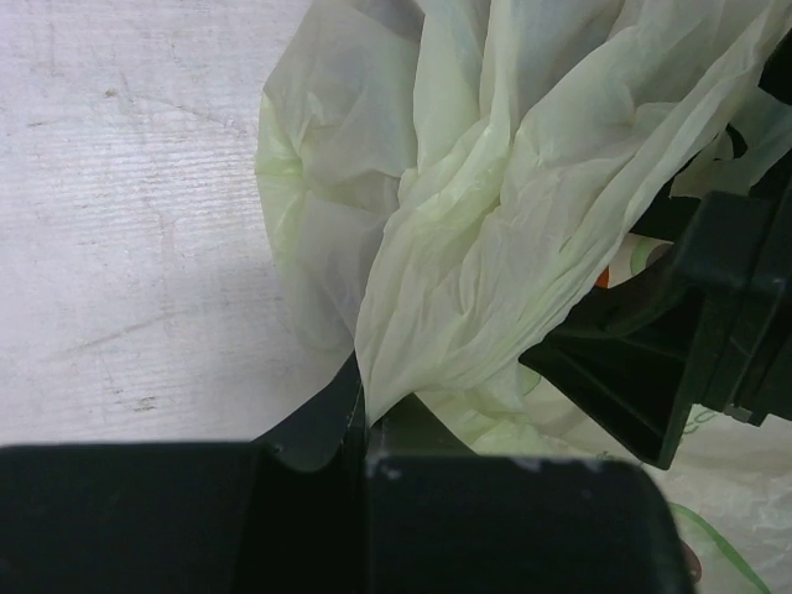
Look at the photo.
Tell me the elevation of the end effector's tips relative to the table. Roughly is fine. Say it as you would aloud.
nine centimetres

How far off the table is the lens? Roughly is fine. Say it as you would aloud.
twenty-three centimetres

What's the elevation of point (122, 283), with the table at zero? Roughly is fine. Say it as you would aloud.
zero centimetres

